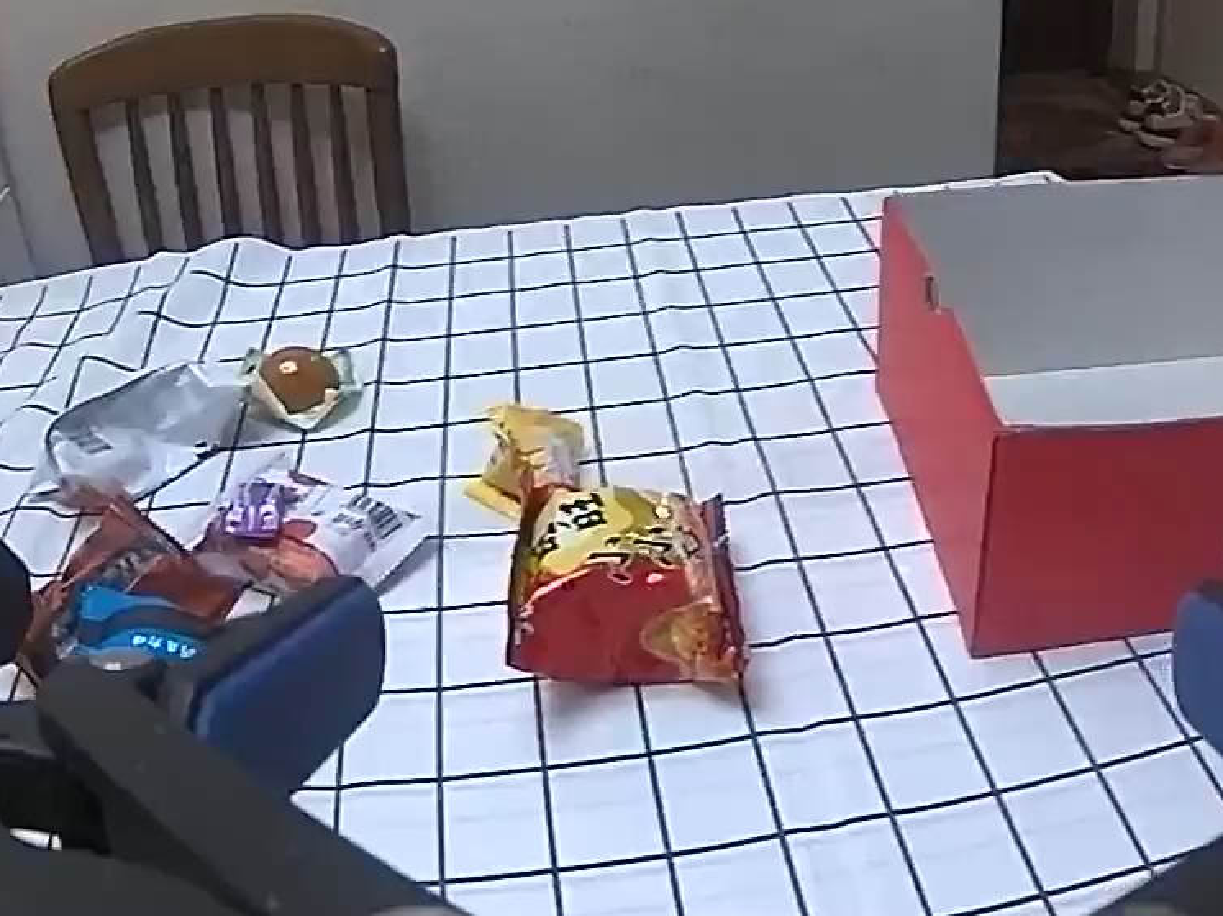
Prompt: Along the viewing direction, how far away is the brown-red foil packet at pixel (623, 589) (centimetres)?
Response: roughly 42 centimetres

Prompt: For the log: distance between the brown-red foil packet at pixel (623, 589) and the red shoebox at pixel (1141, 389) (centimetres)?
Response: roughly 32 centimetres

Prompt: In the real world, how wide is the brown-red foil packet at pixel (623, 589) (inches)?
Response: roughly 3 inches

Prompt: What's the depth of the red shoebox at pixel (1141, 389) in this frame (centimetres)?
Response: roughly 62 centimetres

